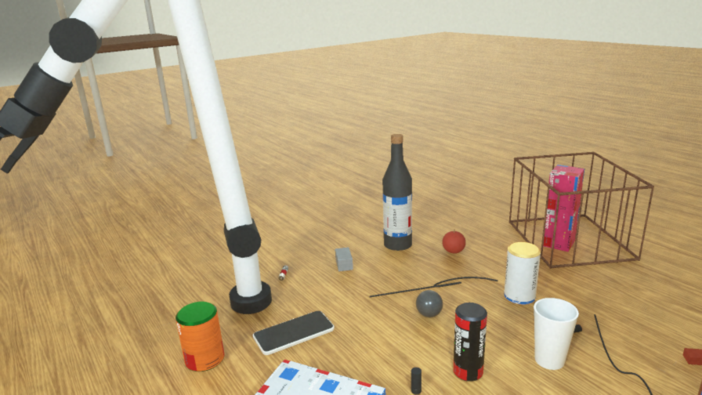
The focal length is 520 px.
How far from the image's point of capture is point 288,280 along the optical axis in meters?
1.25

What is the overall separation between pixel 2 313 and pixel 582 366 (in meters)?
1.23

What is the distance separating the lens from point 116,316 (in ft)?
3.76

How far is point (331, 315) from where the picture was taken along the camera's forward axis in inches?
43.83

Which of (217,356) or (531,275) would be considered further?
(531,275)

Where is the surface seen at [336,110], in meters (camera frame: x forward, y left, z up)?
(2.896, 0.081, 0.486)

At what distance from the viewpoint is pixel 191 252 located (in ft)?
4.61

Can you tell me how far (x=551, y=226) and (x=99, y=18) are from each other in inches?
43.19

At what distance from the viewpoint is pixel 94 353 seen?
1.03 metres

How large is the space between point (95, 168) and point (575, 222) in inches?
71.16

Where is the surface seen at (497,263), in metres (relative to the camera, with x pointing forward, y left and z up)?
(1.282, -0.360, -0.163)

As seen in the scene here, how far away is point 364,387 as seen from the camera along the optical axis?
832 mm

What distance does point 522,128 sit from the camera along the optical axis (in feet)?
7.85

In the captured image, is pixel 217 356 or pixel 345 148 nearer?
pixel 217 356

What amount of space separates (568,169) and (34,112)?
115.0 centimetres

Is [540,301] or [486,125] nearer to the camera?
[540,301]

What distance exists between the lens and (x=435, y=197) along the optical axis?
1688mm
